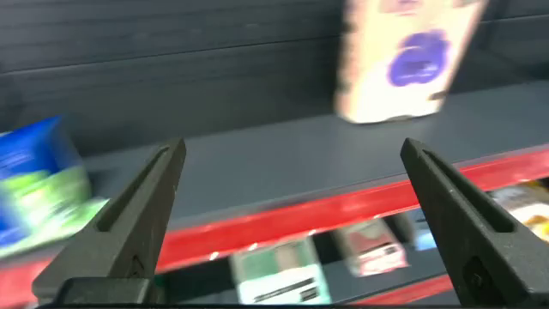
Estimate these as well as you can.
Which is at less depth: the upright toilet paper pack or pixel (446, 233)?

pixel (446, 233)

Give me the range from the camera to pixel (335, 199). Measure in meters.

0.333

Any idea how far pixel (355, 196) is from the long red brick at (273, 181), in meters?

no long red brick in this image

